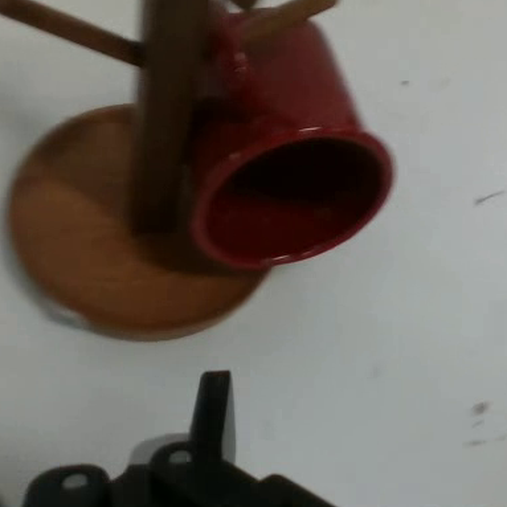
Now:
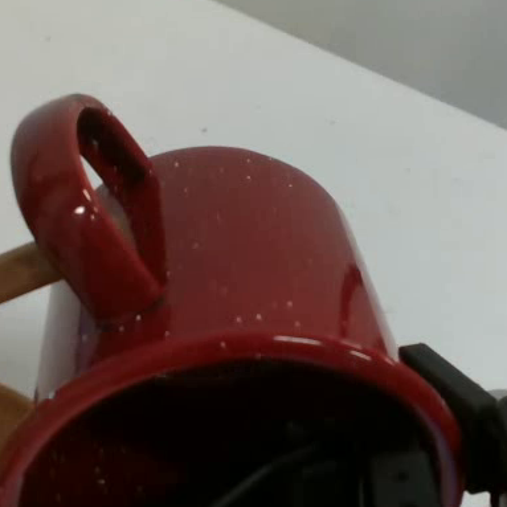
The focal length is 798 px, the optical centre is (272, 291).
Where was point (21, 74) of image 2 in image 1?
out of view
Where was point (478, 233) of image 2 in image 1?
out of view
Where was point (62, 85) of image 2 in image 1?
out of view
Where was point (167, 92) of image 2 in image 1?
out of view
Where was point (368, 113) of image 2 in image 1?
out of view
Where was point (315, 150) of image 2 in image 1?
out of view
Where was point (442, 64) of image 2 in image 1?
out of view
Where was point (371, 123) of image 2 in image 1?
out of view
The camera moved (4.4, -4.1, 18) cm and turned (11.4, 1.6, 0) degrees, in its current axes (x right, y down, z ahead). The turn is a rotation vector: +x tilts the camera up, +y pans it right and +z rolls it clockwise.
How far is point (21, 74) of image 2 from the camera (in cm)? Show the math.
Match in image 1: out of view, so can't triangulate
Depth ≈ 43.0 cm
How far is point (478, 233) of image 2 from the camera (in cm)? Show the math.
Match in image 1: out of view, so can't triangulate
Depth ≈ 43.7 cm
